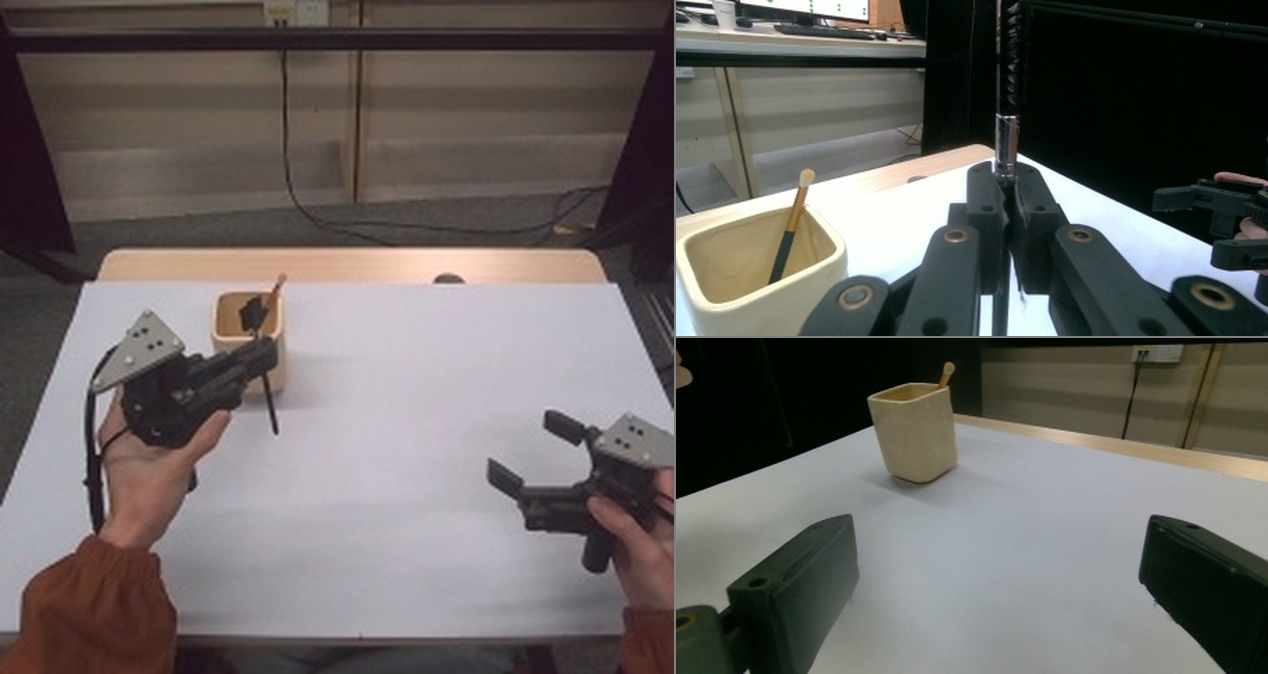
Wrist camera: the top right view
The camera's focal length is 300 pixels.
| the black brush at 1009,85 depth | 8.1 cm |
| the spot at 760,93 depth | 122.9 cm |
| the spot at 1141,185 depth | 109.1 cm |
| the cup at 760,269 depth | 23.3 cm |
| the spot at 792,287 depth | 17.6 cm |
